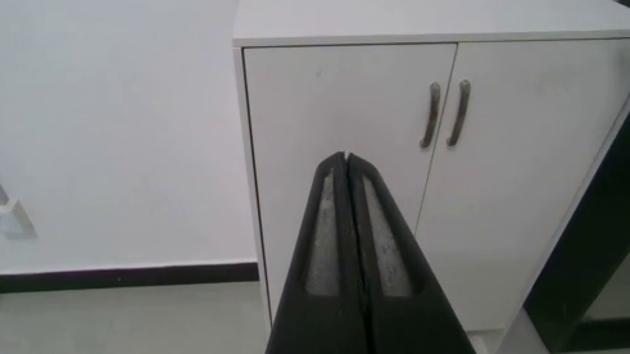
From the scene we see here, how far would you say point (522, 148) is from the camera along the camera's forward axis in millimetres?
534

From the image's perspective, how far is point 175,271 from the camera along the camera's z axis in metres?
0.977

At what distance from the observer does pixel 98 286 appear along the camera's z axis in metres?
0.983

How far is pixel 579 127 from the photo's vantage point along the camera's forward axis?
1.719ft

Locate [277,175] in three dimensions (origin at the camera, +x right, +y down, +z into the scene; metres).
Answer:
(-0.045, -0.002, 0.517)

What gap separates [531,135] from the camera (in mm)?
524

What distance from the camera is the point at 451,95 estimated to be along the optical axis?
1.562ft

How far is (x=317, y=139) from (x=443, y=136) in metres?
0.153

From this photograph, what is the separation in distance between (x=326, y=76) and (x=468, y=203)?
0.285 meters

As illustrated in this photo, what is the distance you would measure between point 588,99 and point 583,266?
15.96 inches

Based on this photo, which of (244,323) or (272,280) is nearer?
(272,280)

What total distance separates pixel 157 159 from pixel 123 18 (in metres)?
0.259

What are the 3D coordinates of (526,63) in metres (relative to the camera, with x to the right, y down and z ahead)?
(0.229, -0.123, 0.461)

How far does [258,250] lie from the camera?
1.955ft

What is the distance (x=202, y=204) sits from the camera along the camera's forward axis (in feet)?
2.863

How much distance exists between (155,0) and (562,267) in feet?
2.837

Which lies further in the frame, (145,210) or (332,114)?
(145,210)

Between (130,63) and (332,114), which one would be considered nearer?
(332,114)

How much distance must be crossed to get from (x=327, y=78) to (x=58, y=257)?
0.812m

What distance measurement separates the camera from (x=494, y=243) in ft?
2.126

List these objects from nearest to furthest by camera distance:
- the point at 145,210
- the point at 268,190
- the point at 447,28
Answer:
the point at 447,28, the point at 268,190, the point at 145,210

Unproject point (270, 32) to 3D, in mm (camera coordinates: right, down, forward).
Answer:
(-44, -142, 419)

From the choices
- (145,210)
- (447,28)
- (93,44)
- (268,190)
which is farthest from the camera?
(145,210)
